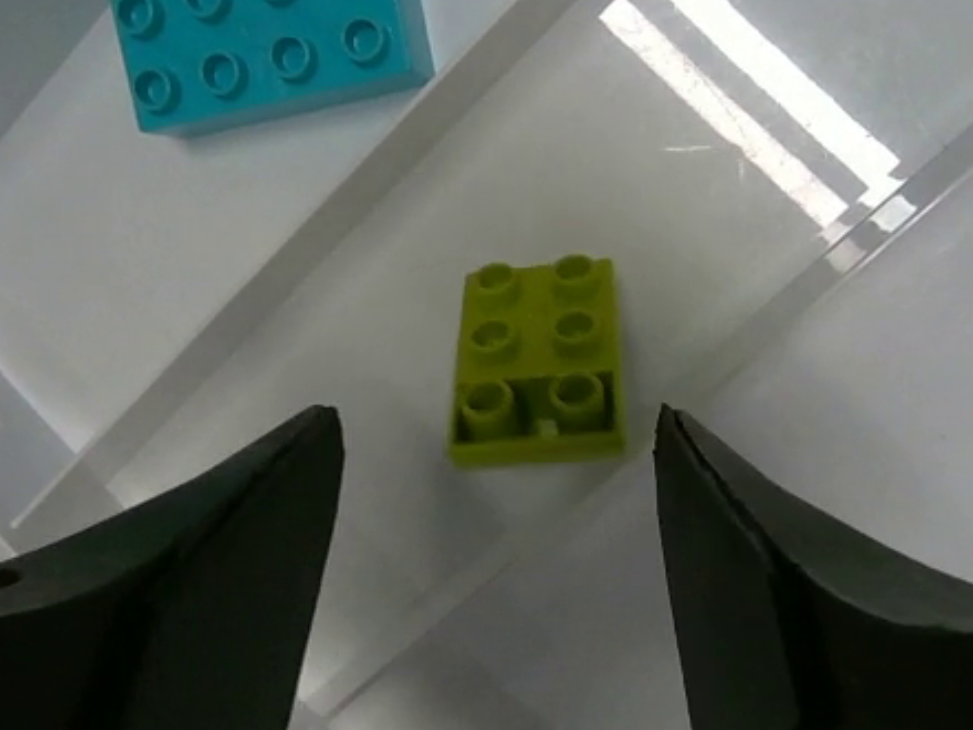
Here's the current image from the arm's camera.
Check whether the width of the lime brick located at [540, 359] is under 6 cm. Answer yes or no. yes
